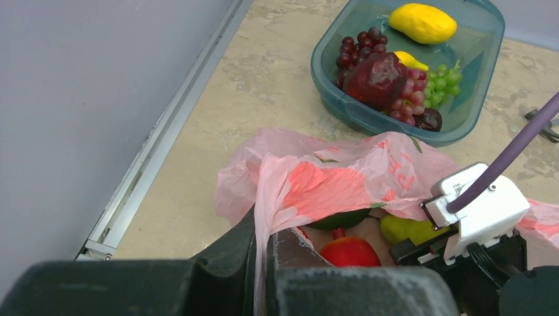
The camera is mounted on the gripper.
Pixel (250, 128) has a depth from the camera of 44.9 cm.
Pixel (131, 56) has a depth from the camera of 38.7 cm.
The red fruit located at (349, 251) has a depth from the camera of 30.0 cm.
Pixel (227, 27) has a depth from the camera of 55.8 cm.
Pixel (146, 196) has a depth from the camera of 38.9 cm.
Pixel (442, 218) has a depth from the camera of 19.0 cm.
